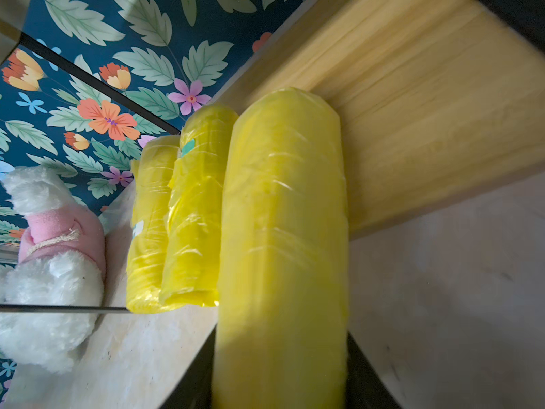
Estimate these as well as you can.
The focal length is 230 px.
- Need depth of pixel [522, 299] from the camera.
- 3.2 in
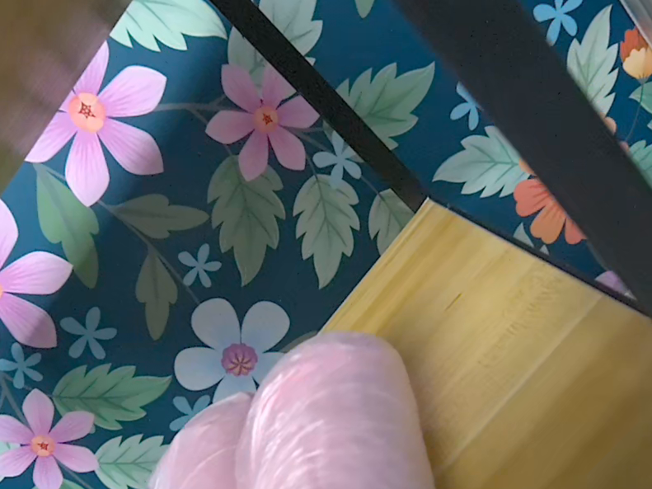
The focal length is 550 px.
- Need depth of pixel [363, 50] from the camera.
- 14.3 in
